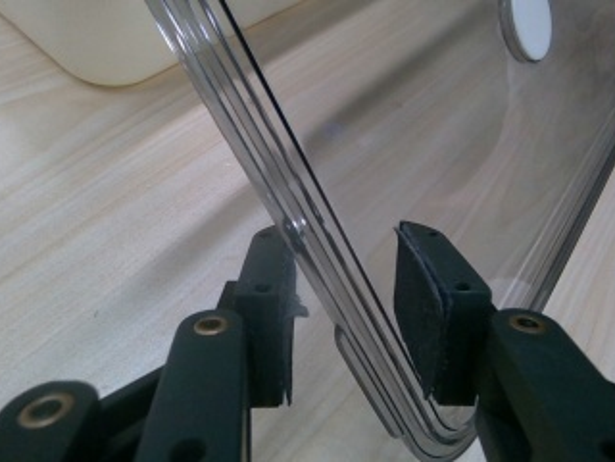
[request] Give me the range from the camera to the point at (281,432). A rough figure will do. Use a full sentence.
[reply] The point at (281,432) has a depth from the camera of 5 inches.
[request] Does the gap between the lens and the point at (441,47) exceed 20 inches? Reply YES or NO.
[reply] NO
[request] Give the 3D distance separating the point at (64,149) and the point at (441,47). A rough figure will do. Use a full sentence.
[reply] The point at (441,47) lies at a distance from the point at (64,149) of about 9 inches.
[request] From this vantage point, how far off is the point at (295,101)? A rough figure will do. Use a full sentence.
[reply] The depth at the point at (295,101) is 8 inches.
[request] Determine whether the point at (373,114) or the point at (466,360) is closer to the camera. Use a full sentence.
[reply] Of the point at (466,360) and the point at (373,114), the one nearer the lens is the point at (466,360).
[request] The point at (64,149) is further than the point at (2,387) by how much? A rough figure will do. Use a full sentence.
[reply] Along the depth axis, the point at (64,149) lies beyond the point at (2,387) by 2 inches.
